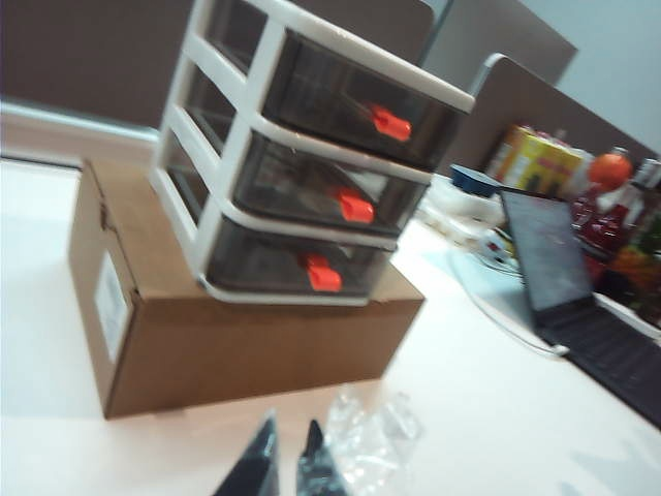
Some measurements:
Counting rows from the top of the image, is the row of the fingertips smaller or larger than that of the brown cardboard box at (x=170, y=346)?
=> Larger
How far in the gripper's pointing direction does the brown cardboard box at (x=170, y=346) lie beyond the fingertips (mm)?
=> About 154 mm
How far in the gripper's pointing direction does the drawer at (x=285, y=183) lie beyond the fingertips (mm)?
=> About 187 mm
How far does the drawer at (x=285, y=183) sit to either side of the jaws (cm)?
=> 2.3 cm to the left
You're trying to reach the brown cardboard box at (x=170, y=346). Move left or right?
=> Left
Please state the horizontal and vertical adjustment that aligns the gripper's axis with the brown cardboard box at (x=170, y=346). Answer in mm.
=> 94 mm to the left, then 109 mm down
